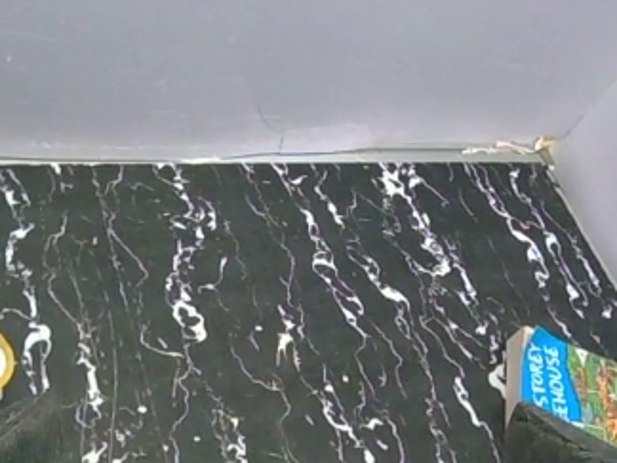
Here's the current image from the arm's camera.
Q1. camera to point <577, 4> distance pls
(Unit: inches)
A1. 32.8in.

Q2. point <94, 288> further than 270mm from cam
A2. Yes.

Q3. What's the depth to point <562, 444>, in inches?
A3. 4.6in.

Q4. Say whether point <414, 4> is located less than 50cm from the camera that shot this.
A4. No.

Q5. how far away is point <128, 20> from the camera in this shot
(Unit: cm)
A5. 64.1cm.

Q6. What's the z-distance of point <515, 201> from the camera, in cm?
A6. 93.0cm.

